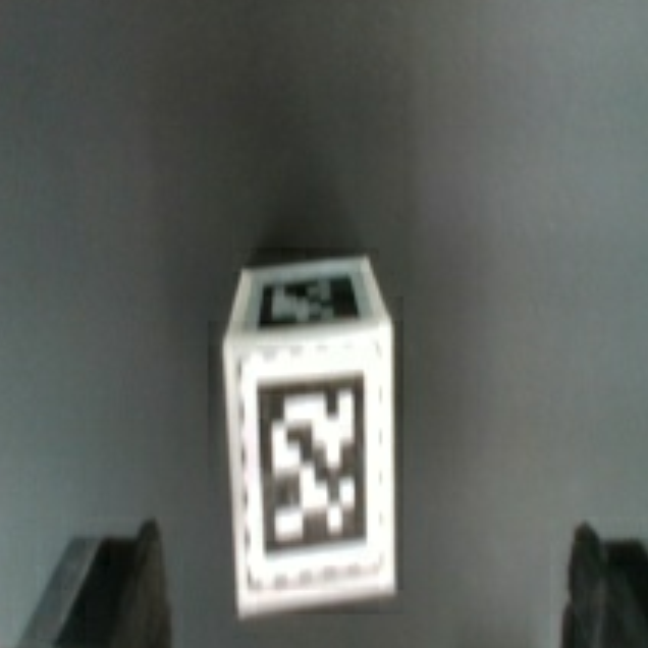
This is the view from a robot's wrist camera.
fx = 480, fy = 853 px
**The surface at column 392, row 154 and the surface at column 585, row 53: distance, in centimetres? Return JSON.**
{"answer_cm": 4.7}

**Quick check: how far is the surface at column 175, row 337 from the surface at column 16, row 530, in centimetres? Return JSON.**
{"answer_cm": 5.0}

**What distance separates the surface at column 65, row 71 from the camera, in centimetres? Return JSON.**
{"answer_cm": 10.7}

